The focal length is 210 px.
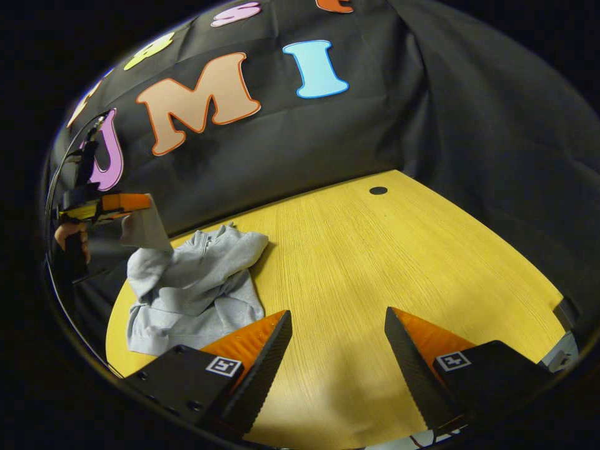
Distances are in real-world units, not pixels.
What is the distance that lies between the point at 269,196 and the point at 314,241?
11.99 inches

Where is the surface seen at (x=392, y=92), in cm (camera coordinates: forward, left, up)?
(49.0, -28.8, 52.4)

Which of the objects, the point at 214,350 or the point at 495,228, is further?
the point at 495,228

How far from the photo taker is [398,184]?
0.536m

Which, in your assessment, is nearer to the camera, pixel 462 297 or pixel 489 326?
pixel 489 326

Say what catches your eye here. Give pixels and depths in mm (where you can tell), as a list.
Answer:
- black cloth wall [340,137]: 572 mm
- yellow table [385,262]: 305 mm
- raised sleeve [144,234]
- grey zip-neck sweatshirt [194,287]: 322 mm

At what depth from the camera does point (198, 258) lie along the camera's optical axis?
470 millimetres

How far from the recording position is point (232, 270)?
0.340 metres

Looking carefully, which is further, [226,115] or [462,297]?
[226,115]

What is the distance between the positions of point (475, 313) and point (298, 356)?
0.801ft

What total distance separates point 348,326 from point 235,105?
676mm

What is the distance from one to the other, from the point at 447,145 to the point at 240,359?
0.855m

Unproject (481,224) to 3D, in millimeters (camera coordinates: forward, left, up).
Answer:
(286, -368, 5)

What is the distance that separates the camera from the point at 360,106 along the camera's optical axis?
52.3cm

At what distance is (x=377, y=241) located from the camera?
35.8cm

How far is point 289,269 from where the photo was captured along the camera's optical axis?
0.371 m

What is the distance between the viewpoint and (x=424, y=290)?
0.747ft

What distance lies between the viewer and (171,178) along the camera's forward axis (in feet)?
1.834
